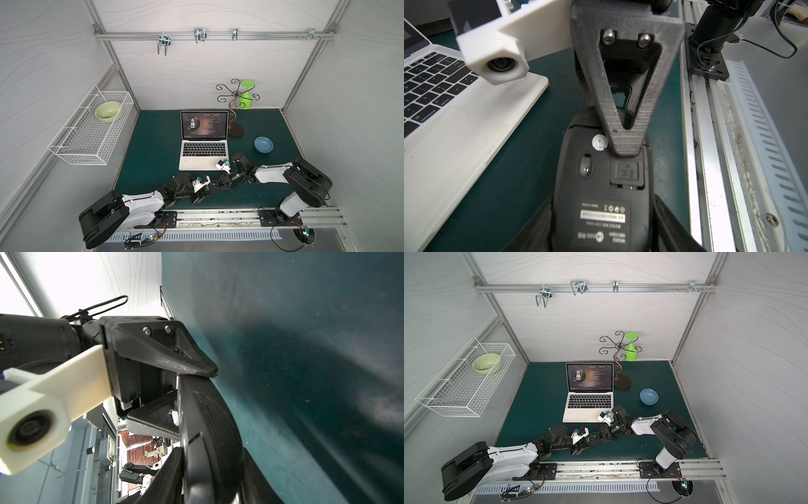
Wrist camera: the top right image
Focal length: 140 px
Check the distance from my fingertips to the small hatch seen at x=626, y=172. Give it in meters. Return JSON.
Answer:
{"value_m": 0.03}
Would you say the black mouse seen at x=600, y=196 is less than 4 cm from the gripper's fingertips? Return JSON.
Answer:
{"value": true}
